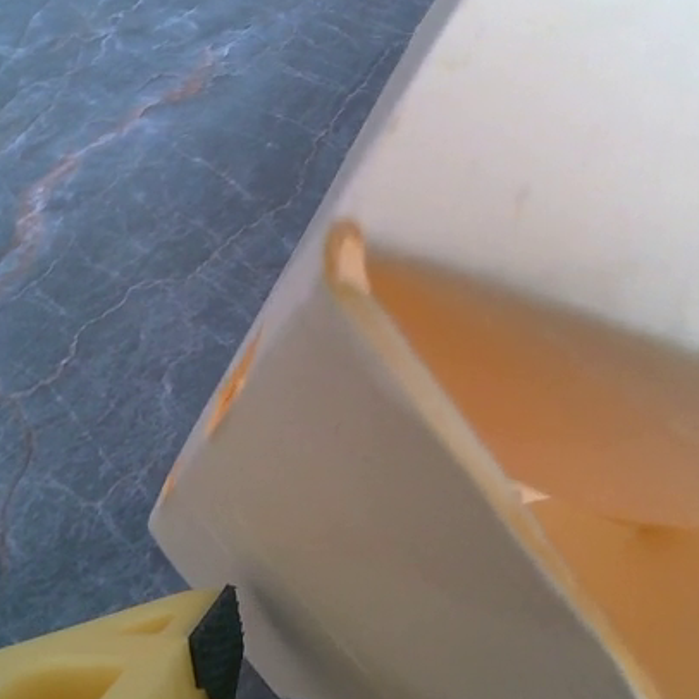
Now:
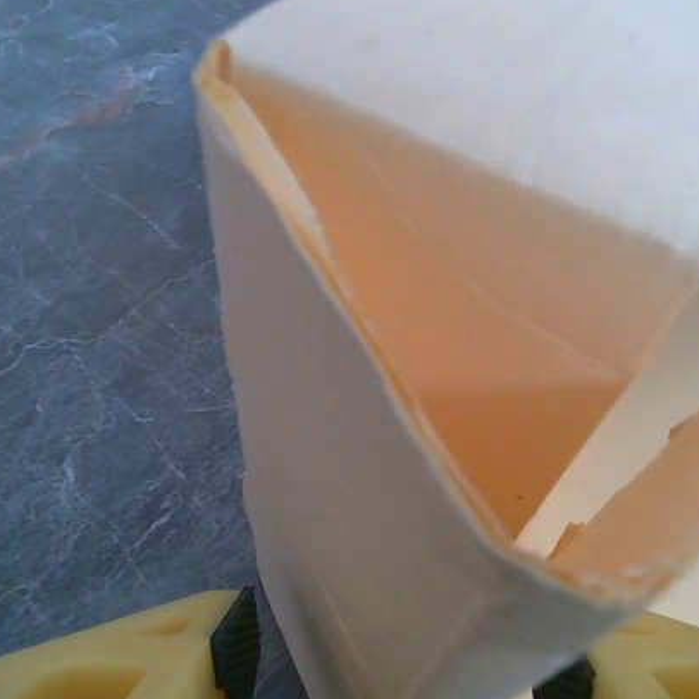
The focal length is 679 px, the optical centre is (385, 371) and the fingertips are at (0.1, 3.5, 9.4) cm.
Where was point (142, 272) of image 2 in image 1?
[221, 221]
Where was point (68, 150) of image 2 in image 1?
[158, 124]
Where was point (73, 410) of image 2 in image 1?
[169, 336]
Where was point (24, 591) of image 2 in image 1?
[136, 477]
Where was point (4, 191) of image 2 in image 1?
[109, 163]
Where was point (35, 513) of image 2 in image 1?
[142, 418]
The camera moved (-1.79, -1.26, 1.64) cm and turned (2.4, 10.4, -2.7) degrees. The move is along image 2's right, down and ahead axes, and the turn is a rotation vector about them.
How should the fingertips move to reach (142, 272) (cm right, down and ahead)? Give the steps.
Same point in image 1: (221, 221)
Lens distortion: small
Corrected for the turn = (221, 221) rotated by (-2.4, -10.4, 2.7) degrees = (92, 231)
Shift in x = 92 − 142 = -50 px
Pixels from centre = 92 − 385 = -293 px
Depth = (focal length × move right − pixels from centre × move ahead) / shift = (679 × (-1.79) − (-293) × 1.64) / (-50) = (-1215.41 − (-480.52)) / (-50) = -734.89 / (-50) = 14.7 cm
Right of the camera = (x − centre x) × depth / focal length = (142 − 385) × 14.7 / 679 = -5.3 cm
Down from the camera = (y − centre y) × depth / focal length = (272 − 371) × 14.7 / 679 = -2.1 cm
Offset = (right, down, depth) − fingertips = (-5.3, -2.1, 14.7) − (0.1, 3.5, 9.4) = (-5.4, -5.6, 5.3) cm
Between the fingers? no
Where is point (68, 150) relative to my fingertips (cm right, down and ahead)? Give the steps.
Same point in image 1: (158, 124)
Lens distortion: small
Corrected for the turn = (158, 124) rotated by (-2.4, -10.4, 2.7) degrees = (28, 123)
Shift in x = 28 − 68 = -40 px
Pixels from centre = 28 − 385 = -357 px
Depth = (focal length × move right − pixels from centre × move ahead) / shift = (679 × (-1.79) − (-357) × 1.64) / (-40) = (-1215.41 − (-585.48)) / (-40) = -629.93 / (-40) = 15.7 cm
Right of the camera = (x − centre x) × depth / focal length = (68 − 385) × 15.7 / 679 = -7.3 cm
Down from the camera = (y − centre y) × depth / focal length = (150 − 371) × 15.7 / 679 = -5.1 cm
Offset = (right, down, depth) − fingertips = (-7.3, -5.1, 15.7) − (0.1, 3.5, 9.4) = (-7.4, -8.6, 6.3) cm
Between the fingers? no
